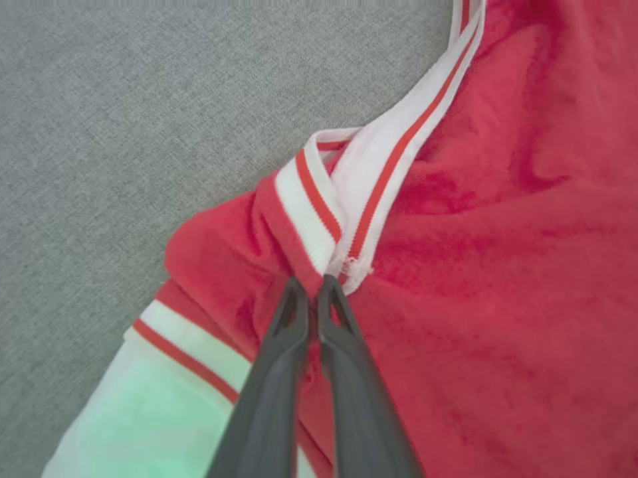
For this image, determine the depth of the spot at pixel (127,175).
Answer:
13 cm
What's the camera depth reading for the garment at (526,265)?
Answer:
12 cm
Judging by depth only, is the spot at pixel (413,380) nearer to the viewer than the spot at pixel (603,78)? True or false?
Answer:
True
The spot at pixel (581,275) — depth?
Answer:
12 cm
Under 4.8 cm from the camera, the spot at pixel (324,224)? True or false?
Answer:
False
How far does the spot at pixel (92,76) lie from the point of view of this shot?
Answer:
14 cm
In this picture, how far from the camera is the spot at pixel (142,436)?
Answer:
11 cm
